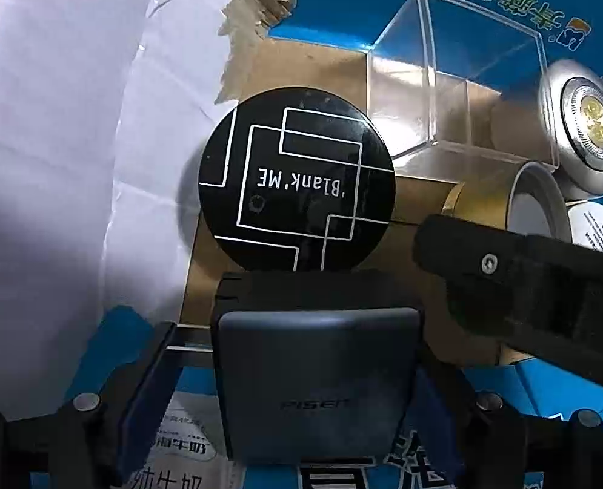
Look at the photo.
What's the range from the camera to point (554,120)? Roughly 0.119 m
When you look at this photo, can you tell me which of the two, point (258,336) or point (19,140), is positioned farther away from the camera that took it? Point (258,336)
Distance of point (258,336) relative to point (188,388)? Roughly 0.056 m
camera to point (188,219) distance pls Roughly 0.135 m
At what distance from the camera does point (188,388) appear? Roughly 0.123 m
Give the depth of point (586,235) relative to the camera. Roughly 0.135 m
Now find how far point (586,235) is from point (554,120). Roughly 0.057 m
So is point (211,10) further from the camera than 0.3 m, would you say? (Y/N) N
